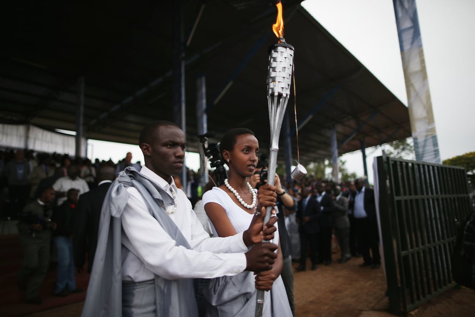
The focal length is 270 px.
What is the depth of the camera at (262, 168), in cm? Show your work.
Edges: (261, 154), (258, 188)
True size ≈ 36.6 cm
Size in pixels = √((261 − 258)² + (188 − 154)²) = 34 px
Distance from the camera = focal length × true size ÷ size in pixels = 270 × 36.6 ÷ 34 = 290.6 cm
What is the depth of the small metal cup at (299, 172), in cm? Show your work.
Edges: (303, 165), (293, 179)
True size ≈ 11.5 cm
Size in pixels = √((303 − 293)² + (179 − 165)²) = 17 px
Distance from the camera = focal length × true size ÷ size in pixels = 270 × 11.5 ÷ 17 = 182.6 cm
